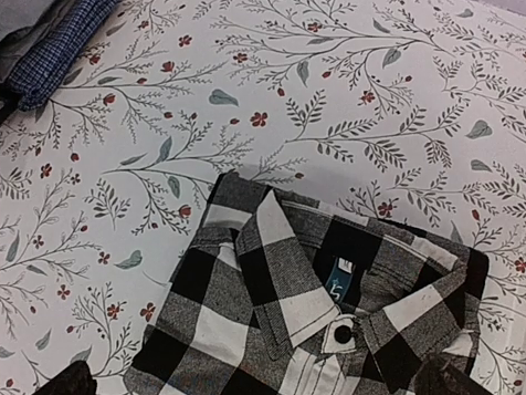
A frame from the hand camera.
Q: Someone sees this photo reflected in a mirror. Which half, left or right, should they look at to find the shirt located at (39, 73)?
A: right
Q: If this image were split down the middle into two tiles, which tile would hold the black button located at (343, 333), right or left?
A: right
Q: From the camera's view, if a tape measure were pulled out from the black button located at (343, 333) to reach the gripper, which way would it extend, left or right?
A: left
